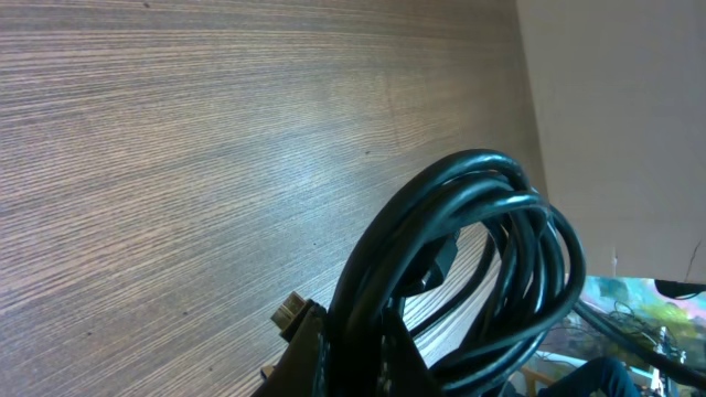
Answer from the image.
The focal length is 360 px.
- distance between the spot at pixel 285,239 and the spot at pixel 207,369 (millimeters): 121
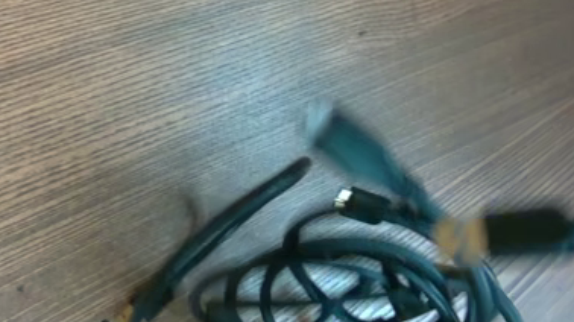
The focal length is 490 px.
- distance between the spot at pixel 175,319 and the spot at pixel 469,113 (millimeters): 291
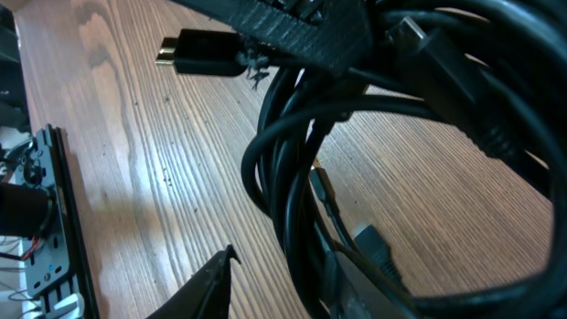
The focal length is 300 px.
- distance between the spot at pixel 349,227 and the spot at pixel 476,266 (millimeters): 104
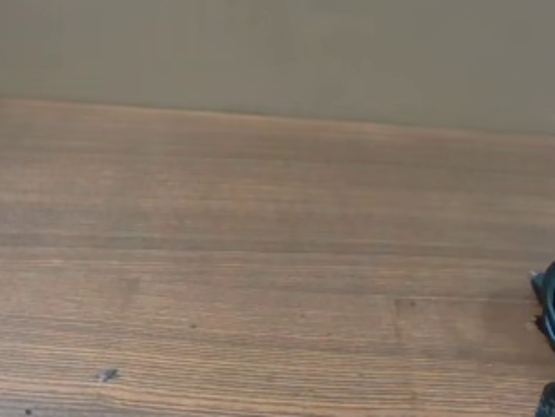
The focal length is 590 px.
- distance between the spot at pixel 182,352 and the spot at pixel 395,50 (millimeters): 392
